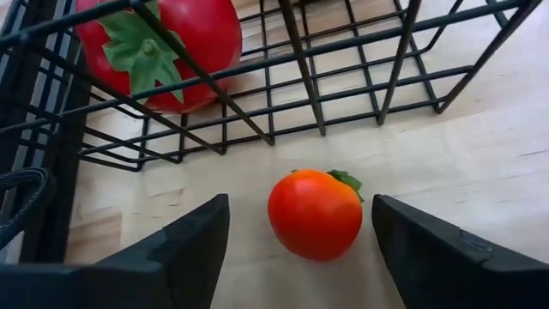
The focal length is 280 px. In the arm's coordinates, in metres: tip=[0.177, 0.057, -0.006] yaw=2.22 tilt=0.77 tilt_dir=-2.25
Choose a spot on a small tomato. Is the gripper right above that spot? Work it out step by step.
Small tomato: pixel (315, 213)
Spot straight below the gripper: (302, 205)
Error right in the picture ≈ 0.007 m
Error up in the picture ≈ -0.006 m
Picture right, in the arm's axes = (cos(yaw), sin(yaw)) = (cos(2.22), sin(2.22)) = (-0.605, 0.797)
Picture up, in the arm's axes = (-sin(yaw), cos(yaw)) = (-0.797, -0.605)
Move = error right × picture right + error up × picture up = 0.007 × (-0.605, 0.797) + (-0.006) × (-0.797, -0.605) = (0.001, 0.009) m
New position = tip + move = (0.177, 0.057) + (0.001, 0.009) = (0.178, 0.066) m
Distance to move = √(0.001² + 0.009²) = 0.009 m
Lined up (within 0.02 m)? 0.009 < 0.02, so yes
